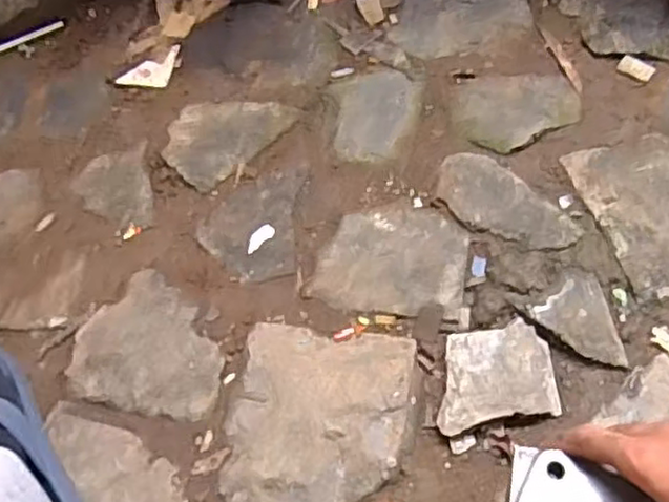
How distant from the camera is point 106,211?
0.904 metres

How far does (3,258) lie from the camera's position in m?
0.889

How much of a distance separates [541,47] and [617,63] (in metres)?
0.105

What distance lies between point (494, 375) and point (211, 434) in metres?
0.284

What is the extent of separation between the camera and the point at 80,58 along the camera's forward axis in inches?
41.56

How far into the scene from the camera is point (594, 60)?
0.946 m

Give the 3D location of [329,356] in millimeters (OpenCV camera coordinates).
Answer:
(-3, 108, 763)

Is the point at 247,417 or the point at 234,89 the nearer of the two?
the point at 247,417

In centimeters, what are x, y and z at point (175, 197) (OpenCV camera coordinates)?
(-18.9, -6.6, 90.4)

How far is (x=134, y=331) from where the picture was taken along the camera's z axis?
2.639 feet

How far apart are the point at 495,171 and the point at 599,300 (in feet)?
0.657

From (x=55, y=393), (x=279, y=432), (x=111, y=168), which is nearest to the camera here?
(x=279, y=432)

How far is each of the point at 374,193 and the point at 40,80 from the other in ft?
1.673

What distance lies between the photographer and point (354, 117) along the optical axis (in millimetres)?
937

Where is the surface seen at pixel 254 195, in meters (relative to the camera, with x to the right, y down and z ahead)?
(-0.094, -0.068, 0.891)

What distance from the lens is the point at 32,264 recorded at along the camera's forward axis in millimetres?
881

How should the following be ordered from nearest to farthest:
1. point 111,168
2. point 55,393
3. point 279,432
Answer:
point 279,432 → point 55,393 → point 111,168

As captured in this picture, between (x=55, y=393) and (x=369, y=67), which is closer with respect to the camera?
(x=55, y=393)

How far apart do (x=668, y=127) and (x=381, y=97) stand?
14.57 inches

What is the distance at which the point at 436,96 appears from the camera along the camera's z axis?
0.938 m

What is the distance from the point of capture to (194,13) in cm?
106.9

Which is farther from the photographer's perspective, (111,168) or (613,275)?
(111,168)

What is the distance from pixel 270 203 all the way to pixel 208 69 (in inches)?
9.75
